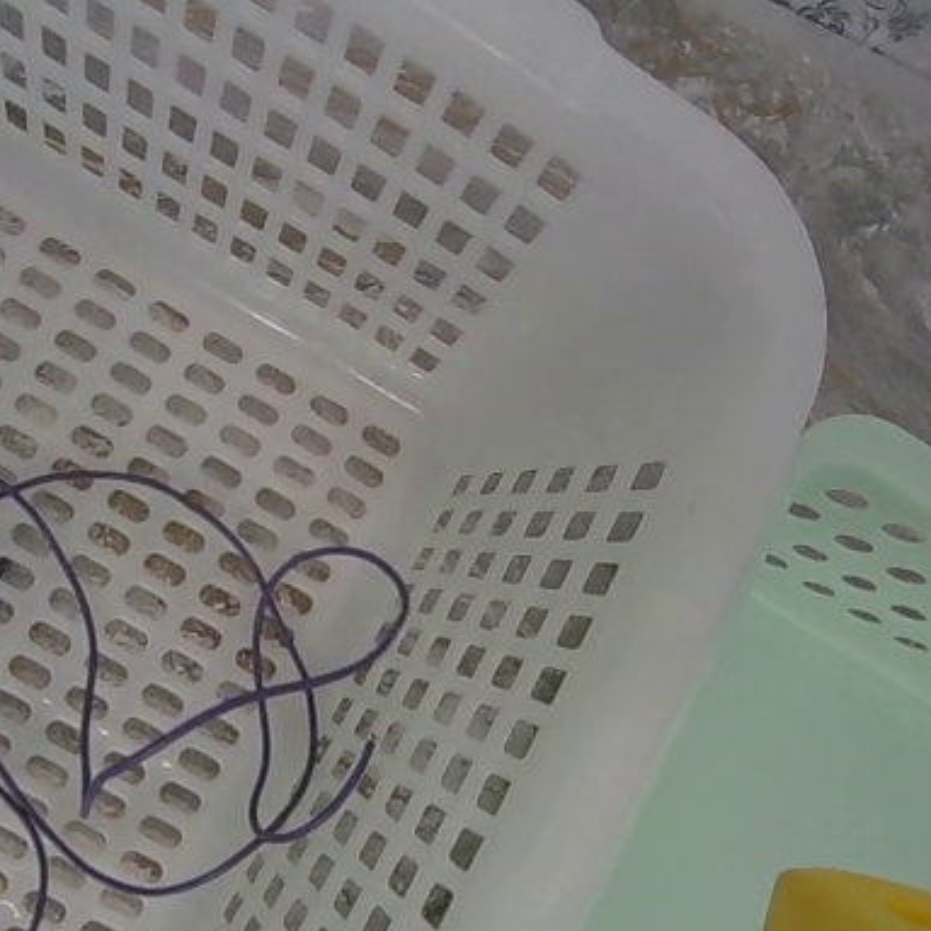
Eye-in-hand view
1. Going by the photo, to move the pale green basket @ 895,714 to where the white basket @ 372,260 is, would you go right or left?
Left
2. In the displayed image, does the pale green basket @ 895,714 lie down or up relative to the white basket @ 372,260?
Down
